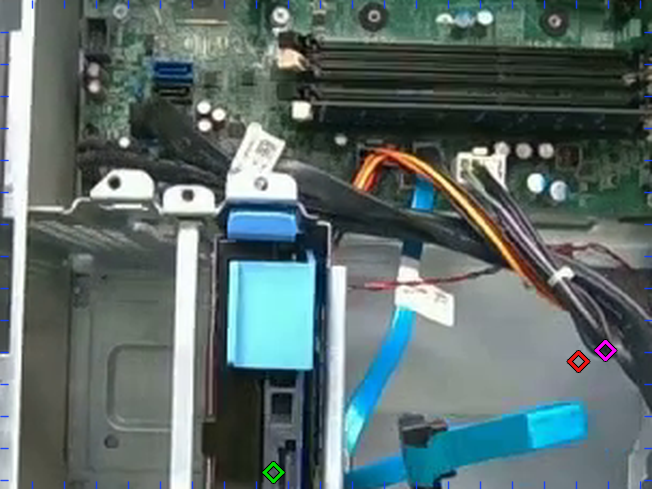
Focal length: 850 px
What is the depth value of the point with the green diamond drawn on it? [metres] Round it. The point with the green diamond drawn on it sits about 0.20 m away.
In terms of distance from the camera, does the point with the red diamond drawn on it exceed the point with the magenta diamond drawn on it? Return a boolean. true
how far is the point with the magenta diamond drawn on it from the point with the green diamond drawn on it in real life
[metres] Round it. Roughly 0.14 m.
